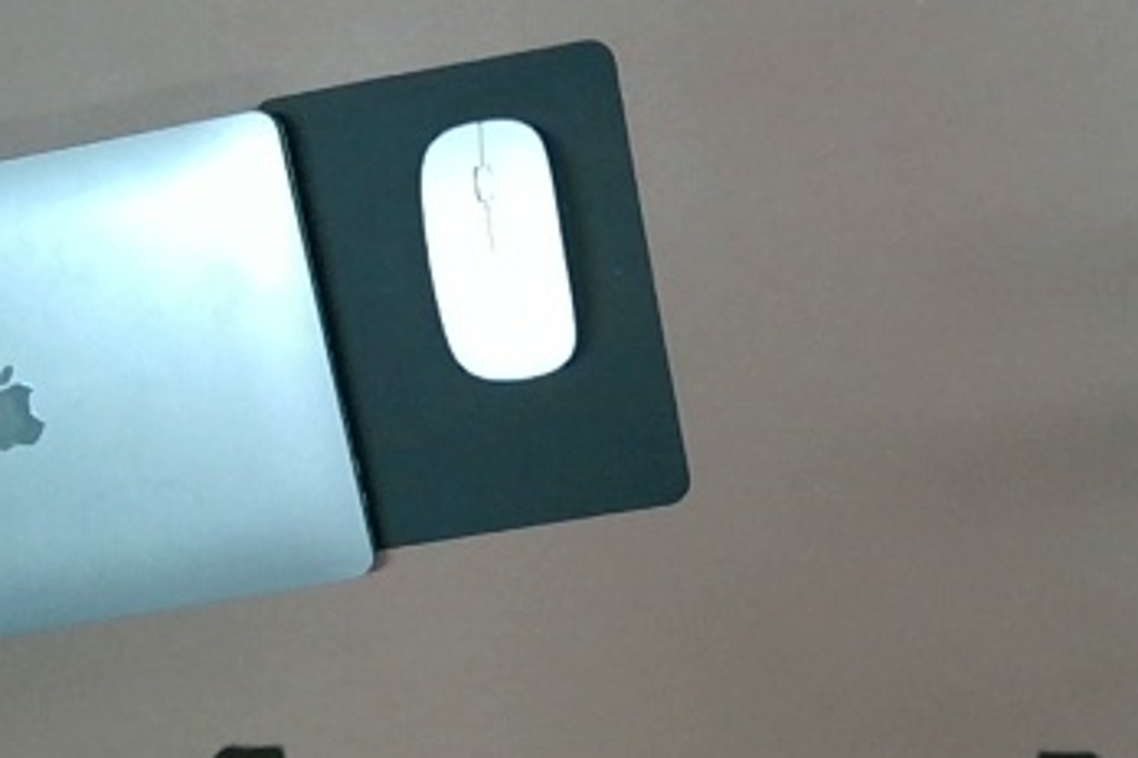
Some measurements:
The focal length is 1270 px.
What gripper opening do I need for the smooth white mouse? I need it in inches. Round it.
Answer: 2
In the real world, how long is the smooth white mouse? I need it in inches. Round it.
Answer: 4
